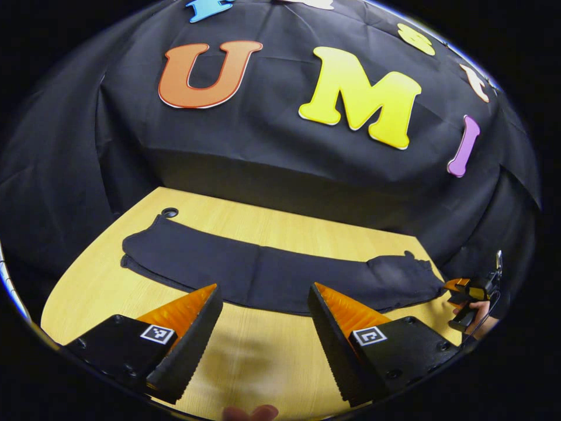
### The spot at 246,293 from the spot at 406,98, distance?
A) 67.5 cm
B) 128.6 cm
A

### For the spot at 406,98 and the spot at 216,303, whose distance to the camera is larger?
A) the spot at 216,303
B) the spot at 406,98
B

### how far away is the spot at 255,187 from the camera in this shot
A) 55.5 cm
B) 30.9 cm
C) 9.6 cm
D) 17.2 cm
A

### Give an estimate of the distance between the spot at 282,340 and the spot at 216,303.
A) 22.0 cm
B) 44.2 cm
A

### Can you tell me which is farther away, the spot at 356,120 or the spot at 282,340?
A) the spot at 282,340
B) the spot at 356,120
B

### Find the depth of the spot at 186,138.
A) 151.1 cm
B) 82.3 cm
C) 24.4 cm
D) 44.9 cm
D

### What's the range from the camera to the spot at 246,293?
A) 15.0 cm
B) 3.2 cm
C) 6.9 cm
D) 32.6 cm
D

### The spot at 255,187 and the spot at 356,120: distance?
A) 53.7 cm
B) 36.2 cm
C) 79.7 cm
B

